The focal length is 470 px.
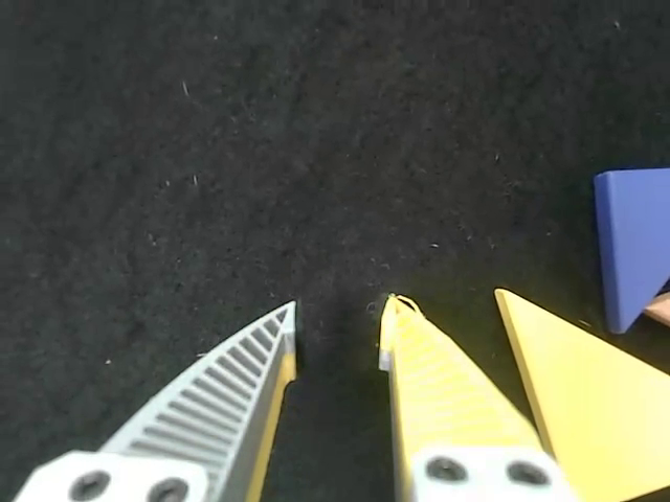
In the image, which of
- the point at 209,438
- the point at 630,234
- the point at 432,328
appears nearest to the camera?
the point at 209,438

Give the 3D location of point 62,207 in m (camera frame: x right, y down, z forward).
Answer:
(-0.077, -0.011, 0.142)

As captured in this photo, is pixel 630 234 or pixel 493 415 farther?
pixel 630 234

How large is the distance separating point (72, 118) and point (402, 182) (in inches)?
3.97

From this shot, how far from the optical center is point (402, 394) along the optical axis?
0.098 meters

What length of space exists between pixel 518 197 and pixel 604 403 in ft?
0.210

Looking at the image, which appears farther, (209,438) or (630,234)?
(630,234)

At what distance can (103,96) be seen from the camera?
5.64 inches

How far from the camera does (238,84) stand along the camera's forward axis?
145mm

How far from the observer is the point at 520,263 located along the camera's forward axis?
0.479 feet

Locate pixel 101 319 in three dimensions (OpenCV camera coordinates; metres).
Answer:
(-0.066, 0.022, 0.141)

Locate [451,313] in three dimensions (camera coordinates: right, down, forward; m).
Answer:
(0.039, 0.021, 0.145)

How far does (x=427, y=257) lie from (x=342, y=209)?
0.098ft

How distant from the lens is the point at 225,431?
8.6 cm

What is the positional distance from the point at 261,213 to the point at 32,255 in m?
0.068

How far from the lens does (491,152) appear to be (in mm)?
147

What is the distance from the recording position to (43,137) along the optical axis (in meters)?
0.142

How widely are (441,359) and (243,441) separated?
0.047 meters

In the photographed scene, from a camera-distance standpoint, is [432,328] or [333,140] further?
[333,140]

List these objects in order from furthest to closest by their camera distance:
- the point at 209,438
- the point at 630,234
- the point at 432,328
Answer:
the point at 630,234 > the point at 432,328 > the point at 209,438

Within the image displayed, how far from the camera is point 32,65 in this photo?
0.143 m

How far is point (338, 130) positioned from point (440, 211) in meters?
0.040

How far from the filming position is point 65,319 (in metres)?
0.141
